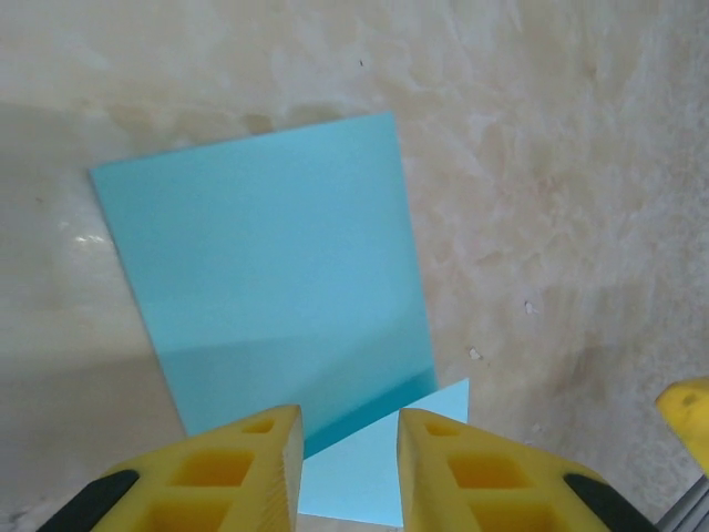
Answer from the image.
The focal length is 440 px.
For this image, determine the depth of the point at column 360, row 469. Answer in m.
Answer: 0.16 meters
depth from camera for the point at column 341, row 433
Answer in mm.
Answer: 159 millimeters
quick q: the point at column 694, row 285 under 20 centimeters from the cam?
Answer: no
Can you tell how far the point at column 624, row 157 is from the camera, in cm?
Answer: 30 centimeters
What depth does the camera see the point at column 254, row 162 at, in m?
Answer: 0.13 meters
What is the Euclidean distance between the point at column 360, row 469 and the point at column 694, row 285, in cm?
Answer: 44 centimeters
